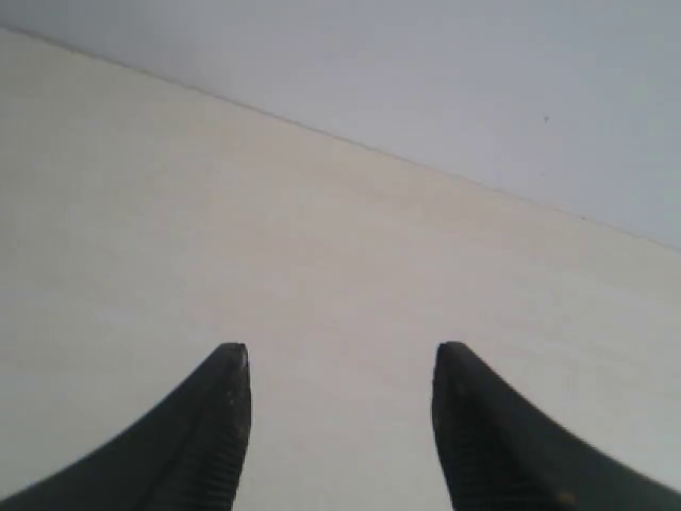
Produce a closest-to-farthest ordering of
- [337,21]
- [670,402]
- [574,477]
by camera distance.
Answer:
[574,477], [337,21], [670,402]

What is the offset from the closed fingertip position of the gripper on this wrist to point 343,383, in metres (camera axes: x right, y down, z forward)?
(0.001, 0.051, 0.180)

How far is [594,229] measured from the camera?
0.391 m

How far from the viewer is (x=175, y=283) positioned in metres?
0.303

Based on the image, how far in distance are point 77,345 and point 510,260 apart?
27.2 cm

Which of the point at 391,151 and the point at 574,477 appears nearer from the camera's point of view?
the point at 574,477

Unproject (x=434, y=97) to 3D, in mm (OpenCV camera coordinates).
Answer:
(58, -83, 317)

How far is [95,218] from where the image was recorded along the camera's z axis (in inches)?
12.16

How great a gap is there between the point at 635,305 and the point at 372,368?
201mm

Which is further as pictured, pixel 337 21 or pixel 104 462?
pixel 337 21

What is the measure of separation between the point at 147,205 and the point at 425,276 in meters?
0.180

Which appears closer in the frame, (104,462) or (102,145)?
(104,462)

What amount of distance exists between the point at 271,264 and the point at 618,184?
233mm

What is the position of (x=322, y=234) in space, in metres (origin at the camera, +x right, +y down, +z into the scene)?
(-0.010, -0.001, 0.338)

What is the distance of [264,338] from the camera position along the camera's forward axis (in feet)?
0.988

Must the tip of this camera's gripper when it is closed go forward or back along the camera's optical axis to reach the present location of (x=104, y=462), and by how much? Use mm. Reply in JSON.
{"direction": "back", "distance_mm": 49}

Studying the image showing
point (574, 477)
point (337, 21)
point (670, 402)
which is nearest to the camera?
point (574, 477)

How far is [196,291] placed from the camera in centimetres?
30.4

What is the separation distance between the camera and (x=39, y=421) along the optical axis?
25.8 centimetres

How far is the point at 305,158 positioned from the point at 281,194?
34mm

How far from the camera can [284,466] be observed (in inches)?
10.84

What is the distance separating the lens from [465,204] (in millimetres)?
374

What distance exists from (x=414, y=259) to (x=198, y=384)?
10.33 inches

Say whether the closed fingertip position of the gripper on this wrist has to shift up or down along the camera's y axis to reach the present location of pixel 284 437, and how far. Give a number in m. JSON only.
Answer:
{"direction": "down", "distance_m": 0.074}

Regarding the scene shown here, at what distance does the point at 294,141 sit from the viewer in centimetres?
36.5

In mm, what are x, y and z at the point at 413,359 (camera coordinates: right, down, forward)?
(45, 74, 316)

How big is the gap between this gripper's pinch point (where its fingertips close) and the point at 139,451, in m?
0.055
